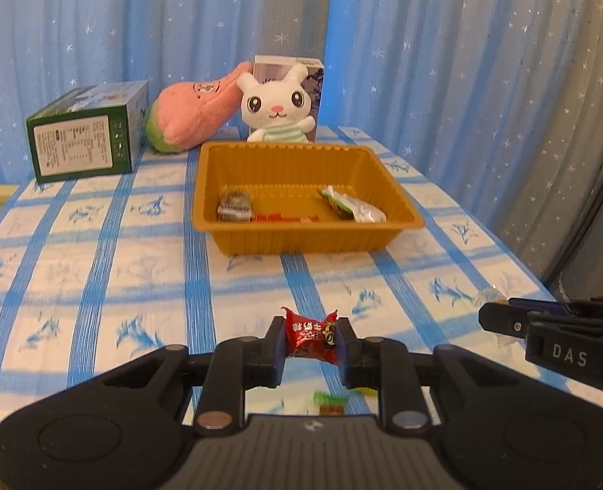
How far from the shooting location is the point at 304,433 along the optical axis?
5.7 centimetres

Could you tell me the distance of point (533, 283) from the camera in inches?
15.99

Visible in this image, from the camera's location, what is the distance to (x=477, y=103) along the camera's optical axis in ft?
2.65

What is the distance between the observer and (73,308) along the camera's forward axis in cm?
29.2

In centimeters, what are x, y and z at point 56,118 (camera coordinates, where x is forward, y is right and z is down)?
(41.9, -41.5, -21.1)

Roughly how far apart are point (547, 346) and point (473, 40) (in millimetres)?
868

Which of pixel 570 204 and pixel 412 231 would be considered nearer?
pixel 412 231

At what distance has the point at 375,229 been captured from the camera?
0.37 metres

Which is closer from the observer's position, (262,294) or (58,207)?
(262,294)

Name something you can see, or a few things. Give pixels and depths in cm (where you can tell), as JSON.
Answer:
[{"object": "red candy", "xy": [311, 337], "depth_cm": 14.2}, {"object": "flat red wrapper", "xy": [284, 217]}, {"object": "green box", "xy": [85, 138], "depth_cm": 45.8}, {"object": "white rabbit", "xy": [279, 109], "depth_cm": 52.7}, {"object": "green-and-silver packet", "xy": [353, 205], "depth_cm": 45.9}, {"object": "dark packet", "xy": [233, 205], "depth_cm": 41.0}]

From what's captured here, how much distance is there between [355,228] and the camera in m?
0.36

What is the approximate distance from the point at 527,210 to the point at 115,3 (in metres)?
1.52

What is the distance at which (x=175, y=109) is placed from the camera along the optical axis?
0.55m

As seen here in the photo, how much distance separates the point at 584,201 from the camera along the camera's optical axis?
3.012 ft

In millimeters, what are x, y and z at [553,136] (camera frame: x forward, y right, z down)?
(885, 889, -388)

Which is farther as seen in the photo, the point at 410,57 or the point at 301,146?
the point at 410,57

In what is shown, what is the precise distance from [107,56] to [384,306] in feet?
2.91

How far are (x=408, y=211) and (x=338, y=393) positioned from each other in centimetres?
24.6
